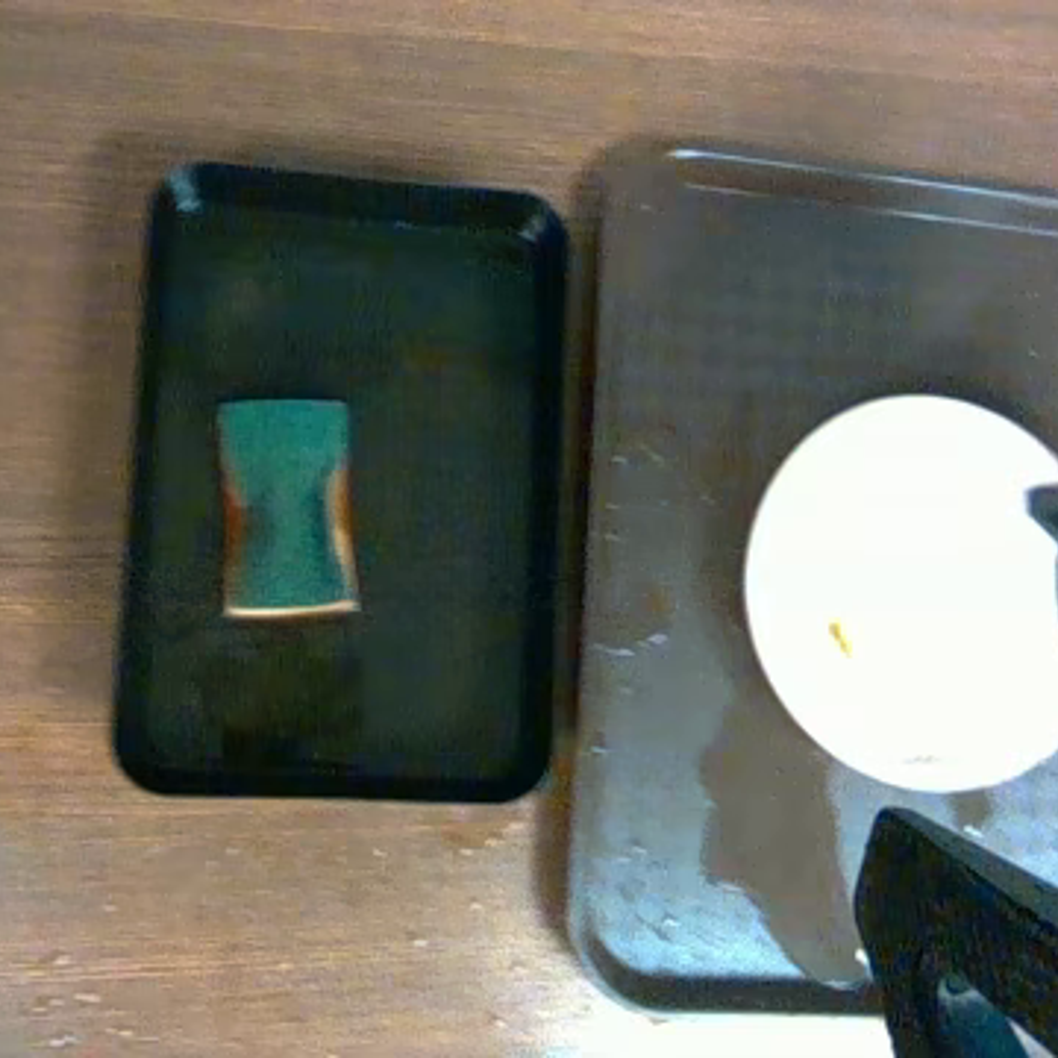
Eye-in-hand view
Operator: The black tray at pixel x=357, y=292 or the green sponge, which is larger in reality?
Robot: black tray
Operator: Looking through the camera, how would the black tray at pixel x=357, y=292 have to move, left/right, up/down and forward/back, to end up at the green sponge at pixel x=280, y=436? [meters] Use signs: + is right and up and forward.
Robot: -0.03, -0.07, -0.04
